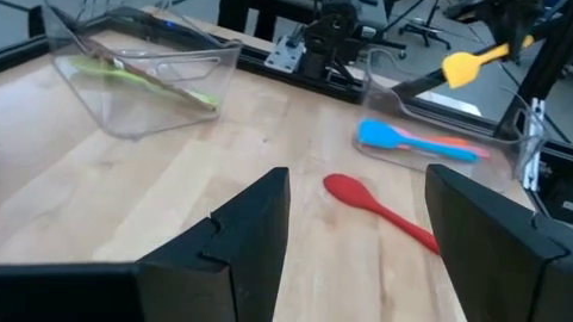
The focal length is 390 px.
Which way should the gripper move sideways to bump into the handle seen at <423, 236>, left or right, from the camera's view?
Right.
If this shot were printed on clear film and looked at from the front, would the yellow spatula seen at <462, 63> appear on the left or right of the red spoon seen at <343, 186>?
Right.
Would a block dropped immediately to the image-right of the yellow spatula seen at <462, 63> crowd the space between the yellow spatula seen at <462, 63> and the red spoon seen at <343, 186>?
No.
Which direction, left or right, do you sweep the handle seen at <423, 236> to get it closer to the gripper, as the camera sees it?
Left.
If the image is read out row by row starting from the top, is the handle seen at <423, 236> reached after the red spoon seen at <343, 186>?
Yes.
